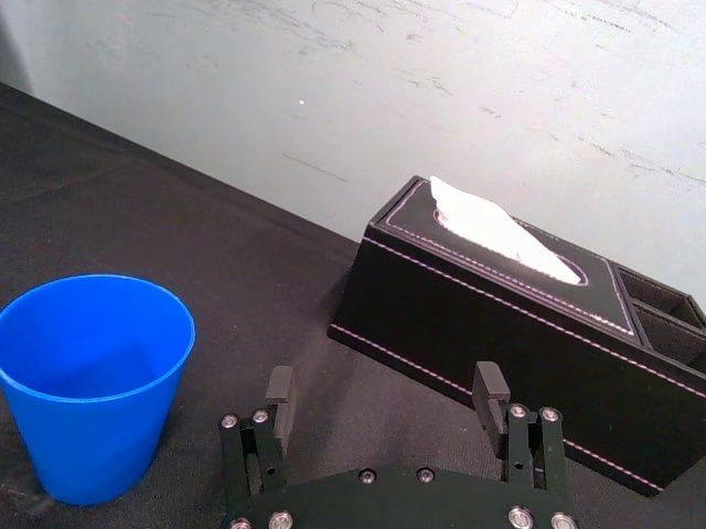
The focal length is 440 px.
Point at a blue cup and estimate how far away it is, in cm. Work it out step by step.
Pixel: (96, 346)
Endpoints: (97, 274), (97, 501)
Apparent span = 501 - 274 = 227 px
Physical span: about 9.3 cm
Distance = focal length * physical span / apparent span = 440 * 9.3 / 227 = 18.0 cm
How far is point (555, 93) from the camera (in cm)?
54.1
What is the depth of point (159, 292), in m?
0.18
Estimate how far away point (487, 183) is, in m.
0.62
